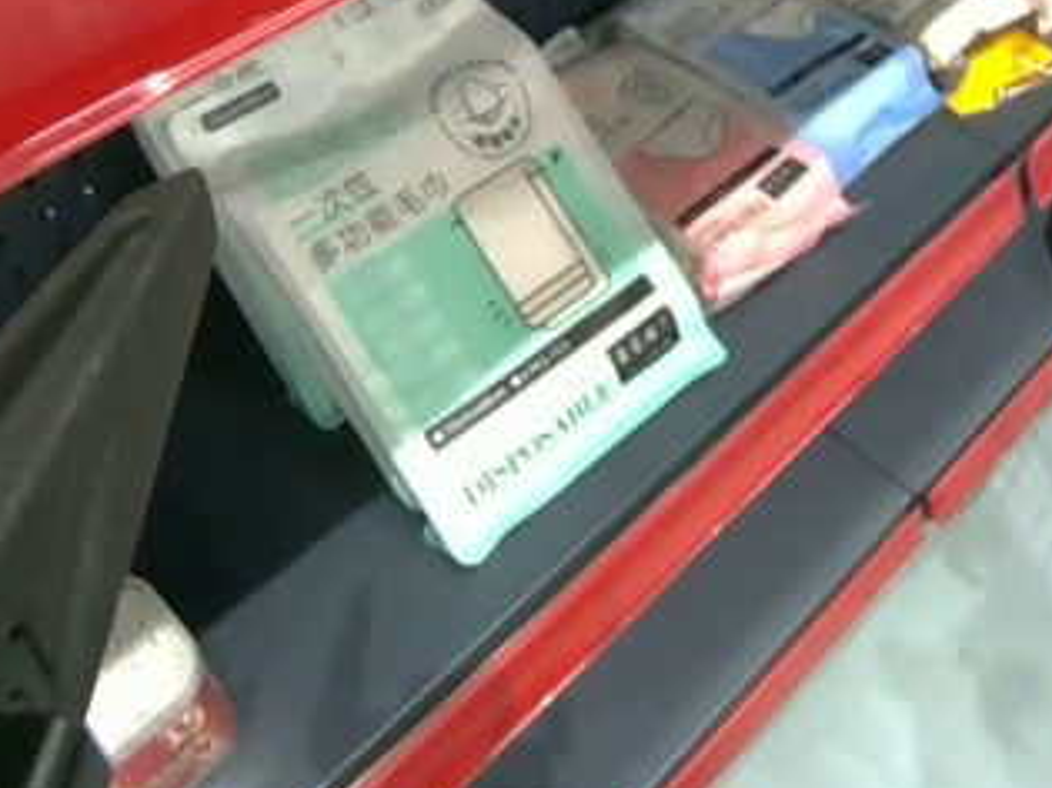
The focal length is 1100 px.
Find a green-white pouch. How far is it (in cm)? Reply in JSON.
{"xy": [472, 272], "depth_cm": 52.5}
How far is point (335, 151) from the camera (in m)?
0.527
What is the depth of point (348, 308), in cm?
50.5
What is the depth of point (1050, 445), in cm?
110.1
